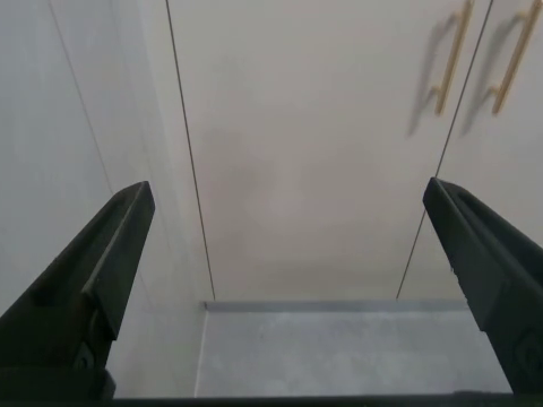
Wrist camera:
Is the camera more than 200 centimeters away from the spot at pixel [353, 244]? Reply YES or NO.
NO

